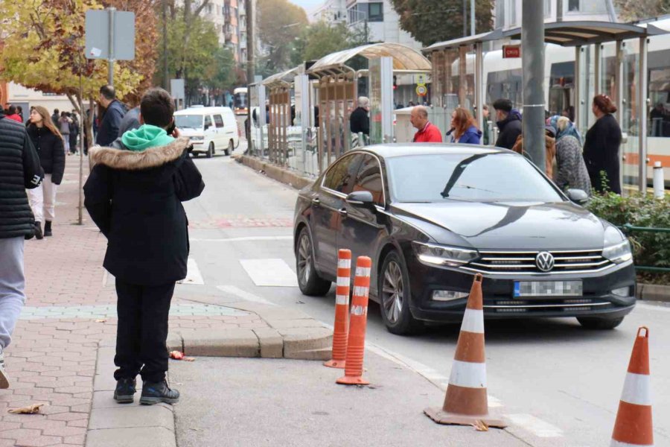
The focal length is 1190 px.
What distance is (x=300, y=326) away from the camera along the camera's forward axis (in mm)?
8414

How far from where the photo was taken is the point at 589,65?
60.3 ft

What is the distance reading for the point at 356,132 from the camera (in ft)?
75.3

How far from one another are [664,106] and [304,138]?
9.33m

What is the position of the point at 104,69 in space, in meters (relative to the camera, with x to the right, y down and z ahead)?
(-4.50, -3.00, 23.19)

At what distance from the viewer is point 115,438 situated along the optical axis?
5.43 meters

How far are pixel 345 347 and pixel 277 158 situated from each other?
2841 centimetres

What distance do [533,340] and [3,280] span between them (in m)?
4.23

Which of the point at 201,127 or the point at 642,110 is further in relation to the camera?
the point at 201,127

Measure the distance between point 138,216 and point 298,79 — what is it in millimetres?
23562

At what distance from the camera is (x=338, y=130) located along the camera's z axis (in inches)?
981

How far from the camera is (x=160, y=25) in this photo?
71.3 m

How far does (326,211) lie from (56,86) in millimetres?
14312

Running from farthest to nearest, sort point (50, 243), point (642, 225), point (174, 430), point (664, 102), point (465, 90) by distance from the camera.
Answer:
point (664, 102) > point (465, 90) > point (50, 243) > point (642, 225) > point (174, 430)

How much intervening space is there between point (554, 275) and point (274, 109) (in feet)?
91.9

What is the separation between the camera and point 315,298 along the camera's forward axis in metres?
11.7

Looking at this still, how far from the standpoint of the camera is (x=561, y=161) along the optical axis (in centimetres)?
1362

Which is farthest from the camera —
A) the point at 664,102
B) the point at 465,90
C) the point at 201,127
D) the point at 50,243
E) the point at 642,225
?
the point at 201,127

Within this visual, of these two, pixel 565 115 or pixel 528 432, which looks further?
pixel 565 115

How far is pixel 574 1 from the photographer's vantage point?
63.9 m

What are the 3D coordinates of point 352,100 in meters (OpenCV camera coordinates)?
(0.35, -2.43, 23.55)

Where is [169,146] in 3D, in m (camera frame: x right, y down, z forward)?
(-0.84, -0.39, 6.04)

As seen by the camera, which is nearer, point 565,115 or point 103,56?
point 103,56
